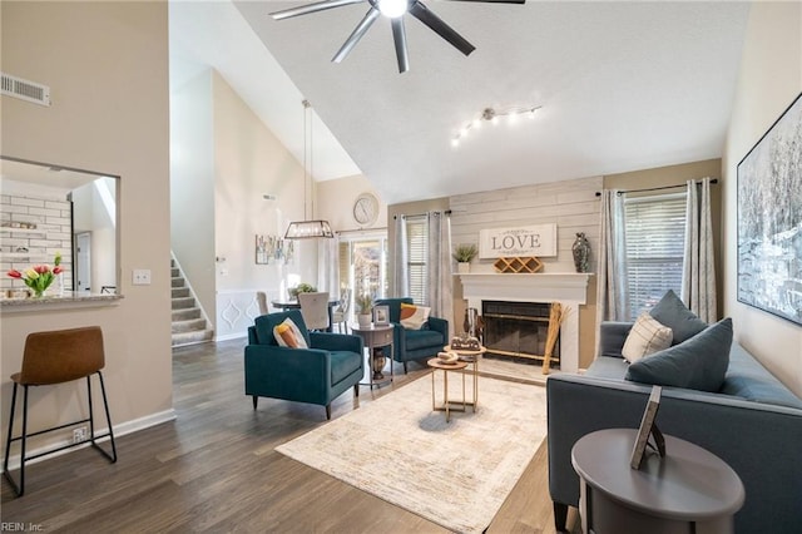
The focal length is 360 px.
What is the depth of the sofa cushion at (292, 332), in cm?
330.1
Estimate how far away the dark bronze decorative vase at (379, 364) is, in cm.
426.2
